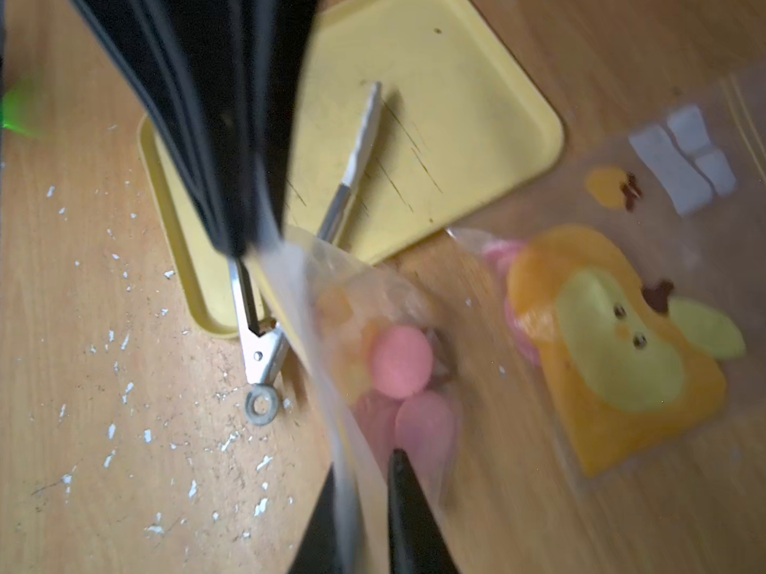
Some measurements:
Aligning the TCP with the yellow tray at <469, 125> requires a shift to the right.
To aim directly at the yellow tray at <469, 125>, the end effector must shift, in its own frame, up.
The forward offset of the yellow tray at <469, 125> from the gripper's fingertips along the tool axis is 24 cm.
